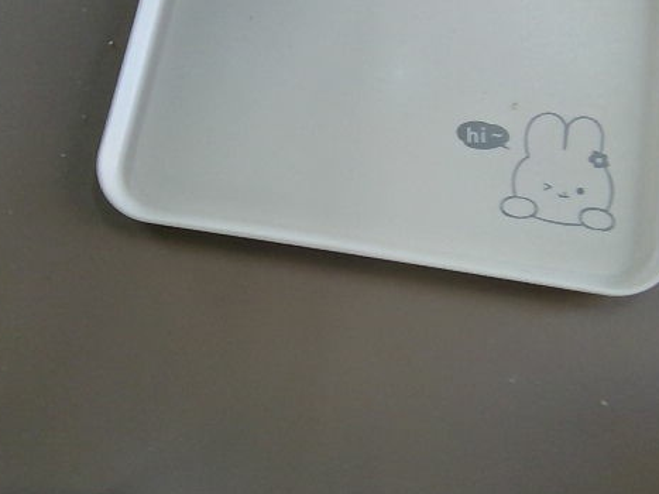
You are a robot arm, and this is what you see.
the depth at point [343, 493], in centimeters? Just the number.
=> 32.5
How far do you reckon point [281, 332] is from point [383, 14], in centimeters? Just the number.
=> 19.0
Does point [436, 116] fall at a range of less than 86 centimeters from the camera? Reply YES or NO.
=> YES
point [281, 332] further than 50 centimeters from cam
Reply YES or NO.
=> NO
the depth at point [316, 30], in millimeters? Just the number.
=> 373
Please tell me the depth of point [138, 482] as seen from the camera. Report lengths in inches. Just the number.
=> 12.9
